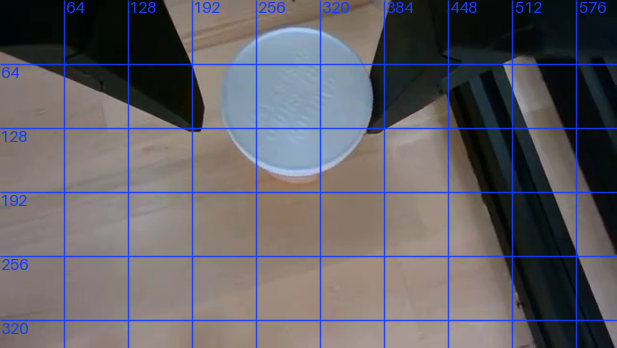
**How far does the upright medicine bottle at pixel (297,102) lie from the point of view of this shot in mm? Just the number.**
90

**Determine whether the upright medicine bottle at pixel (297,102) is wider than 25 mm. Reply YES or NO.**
YES

